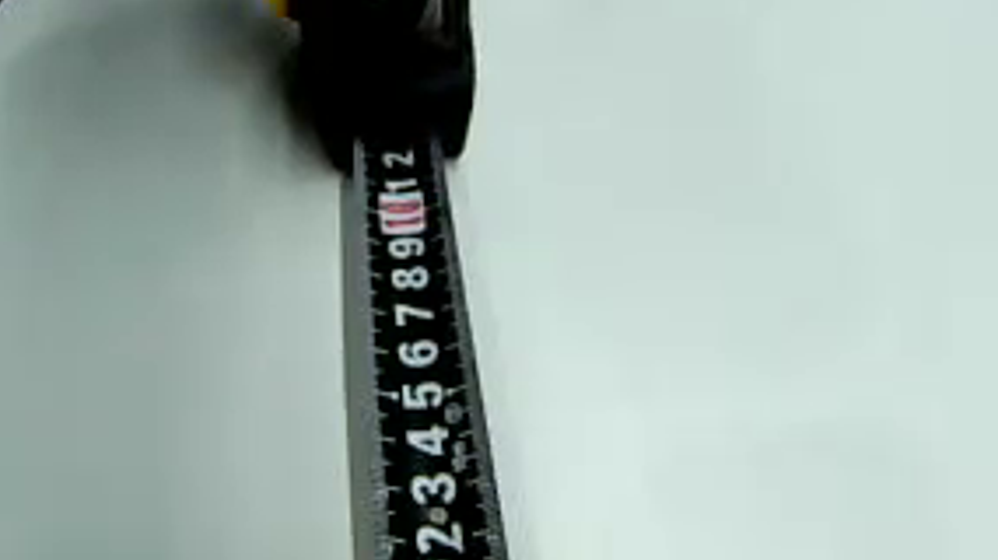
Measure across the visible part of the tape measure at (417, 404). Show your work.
Actual size ~ 2.1 cm
Endpoints: (369, 410), (477, 398)
Size in pixels = sqrt((477 - 369)**2 + (410 - 398)**2) = 109 px
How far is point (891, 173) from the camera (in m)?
0.191
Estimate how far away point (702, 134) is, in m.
0.204
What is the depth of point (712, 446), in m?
0.143
